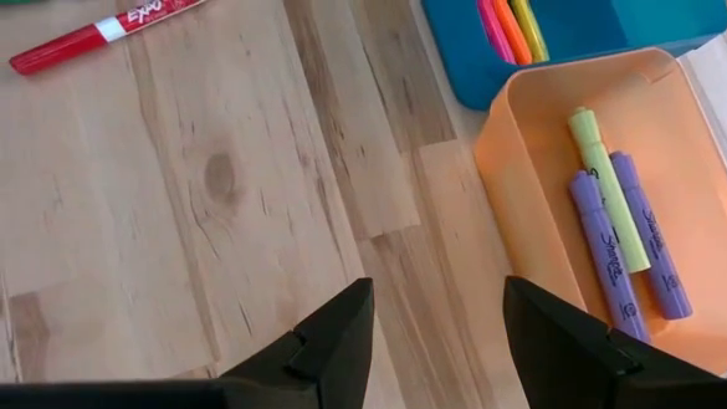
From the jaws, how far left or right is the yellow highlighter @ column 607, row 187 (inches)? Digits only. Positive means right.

5.0

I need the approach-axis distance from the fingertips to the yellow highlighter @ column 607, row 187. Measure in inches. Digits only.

6.8

